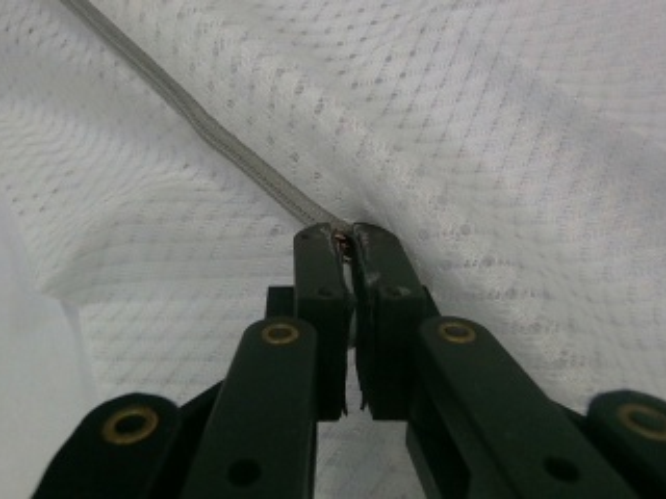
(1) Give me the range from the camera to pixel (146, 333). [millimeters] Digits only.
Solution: 119
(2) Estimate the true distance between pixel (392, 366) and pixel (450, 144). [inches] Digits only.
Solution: 3.0
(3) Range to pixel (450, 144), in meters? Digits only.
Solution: 0.130
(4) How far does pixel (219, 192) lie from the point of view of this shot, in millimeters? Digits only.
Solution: 128
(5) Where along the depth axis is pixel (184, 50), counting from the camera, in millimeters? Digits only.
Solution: 117
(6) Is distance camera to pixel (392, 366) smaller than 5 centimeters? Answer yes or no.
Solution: no
